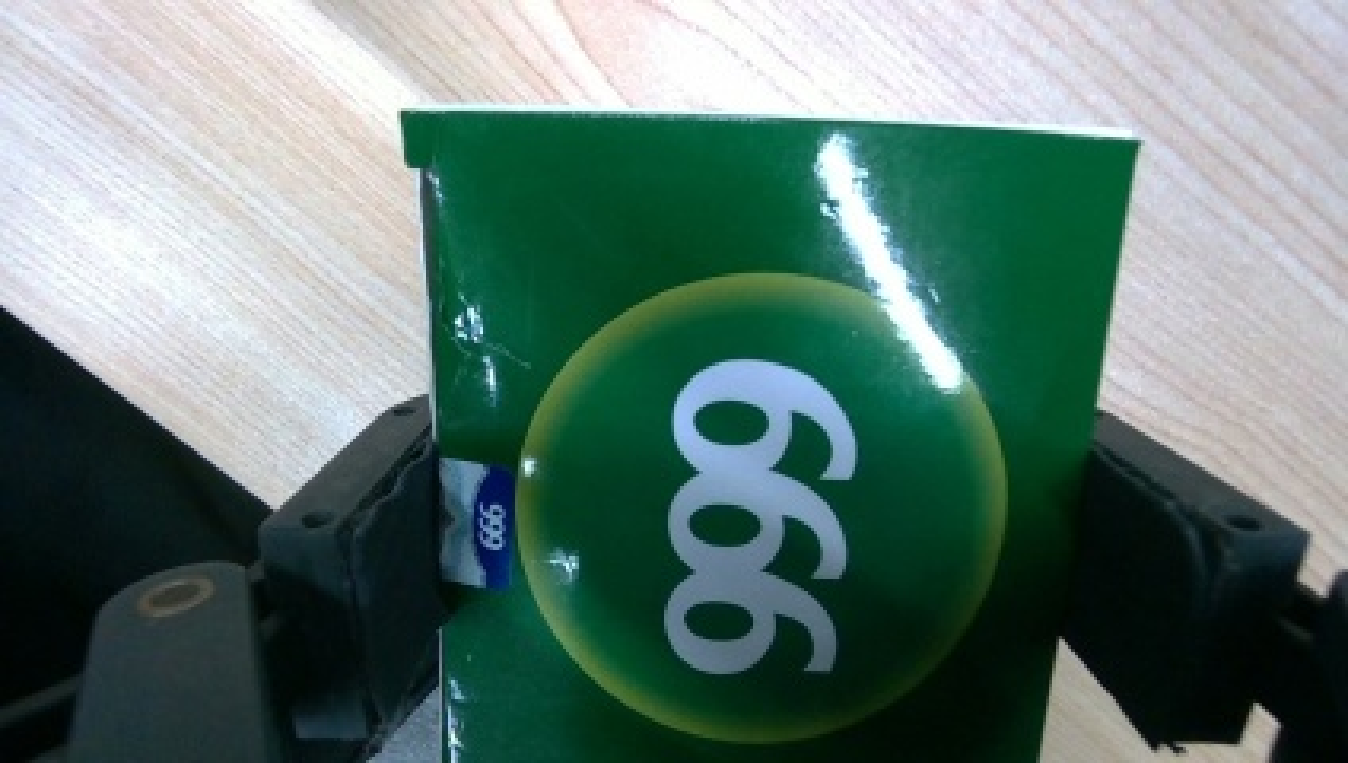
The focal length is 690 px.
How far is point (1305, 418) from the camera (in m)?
0.15
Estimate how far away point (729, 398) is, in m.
0.08
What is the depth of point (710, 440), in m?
0.08
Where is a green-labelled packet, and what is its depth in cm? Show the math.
Pixel: (770, 309)
Edge pixels: (437, 435), (1088, 435)
Apparent size = 1088 − 437 = 651 px
Actual size ≈ 7.4 cm
Distance = focal length × actual size / apparent size = 690 × 7.4 / 651 = 7.8 cm
